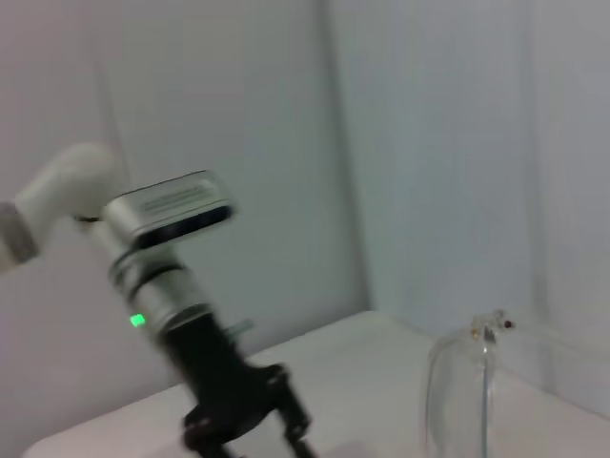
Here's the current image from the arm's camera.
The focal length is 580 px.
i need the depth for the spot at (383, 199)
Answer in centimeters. 92.2
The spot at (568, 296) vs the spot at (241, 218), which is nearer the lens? spot at (568, 296)
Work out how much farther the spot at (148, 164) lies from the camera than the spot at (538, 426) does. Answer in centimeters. 19.1
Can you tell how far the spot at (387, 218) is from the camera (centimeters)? 92.3
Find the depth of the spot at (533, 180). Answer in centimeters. 62.6
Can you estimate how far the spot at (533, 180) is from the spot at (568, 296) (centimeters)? 12.9
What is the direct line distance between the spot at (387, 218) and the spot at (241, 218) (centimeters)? 23.3
